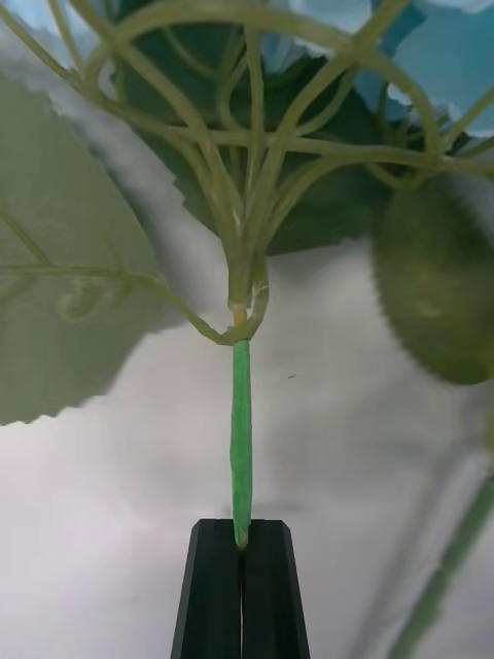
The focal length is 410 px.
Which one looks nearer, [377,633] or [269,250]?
[269,250]

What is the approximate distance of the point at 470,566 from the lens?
0.381ft

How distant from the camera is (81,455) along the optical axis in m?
0.108

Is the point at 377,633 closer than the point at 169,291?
No

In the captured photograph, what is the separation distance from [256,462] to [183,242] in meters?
0.061

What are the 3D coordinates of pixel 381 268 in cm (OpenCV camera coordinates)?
(3.4, -1.5, 10.1)

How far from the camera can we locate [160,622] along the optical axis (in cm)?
11.7

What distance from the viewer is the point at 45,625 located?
4.60 inches

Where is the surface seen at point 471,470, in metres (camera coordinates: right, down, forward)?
(0.063, 0.039, 0.111)

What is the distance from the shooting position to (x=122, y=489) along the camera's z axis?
0.361 feet

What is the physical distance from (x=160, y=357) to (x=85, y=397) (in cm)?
2.2

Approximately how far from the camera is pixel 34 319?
99 mm

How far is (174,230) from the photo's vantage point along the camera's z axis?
9.7 cm

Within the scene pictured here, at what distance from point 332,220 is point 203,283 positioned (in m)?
0.035

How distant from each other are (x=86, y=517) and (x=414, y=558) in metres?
0.094

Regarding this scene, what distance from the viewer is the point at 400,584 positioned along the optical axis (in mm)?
117

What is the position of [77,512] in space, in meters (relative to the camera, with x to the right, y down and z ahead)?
(-0.046, 0.051, 0.111)

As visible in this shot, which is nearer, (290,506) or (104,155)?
(104,155)

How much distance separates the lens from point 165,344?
0.103m

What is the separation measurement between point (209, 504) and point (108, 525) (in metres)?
0.029
